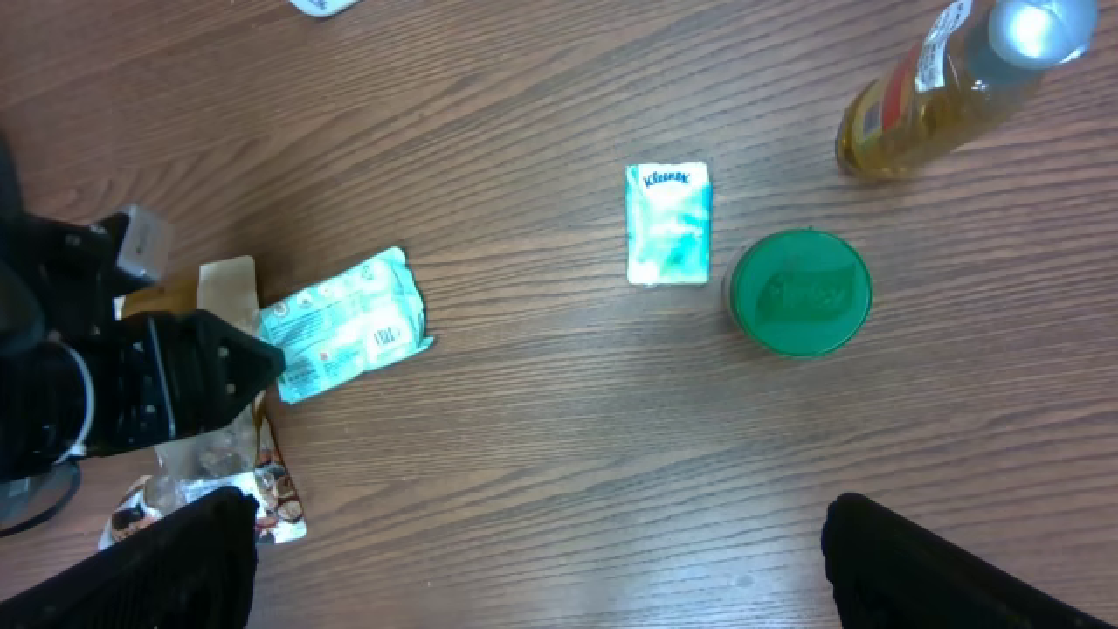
Input: Which way must the camera pan, left or right, for the green-lidded jar to arrive at the middle of the frame? Answer in JSON.
Output: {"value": "right"}
Input: Suppose the image is mirrored so that its left and right trade places. Is the green-lidded jar then on the right or left side? Answer in JSON.
Output: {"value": "left"}
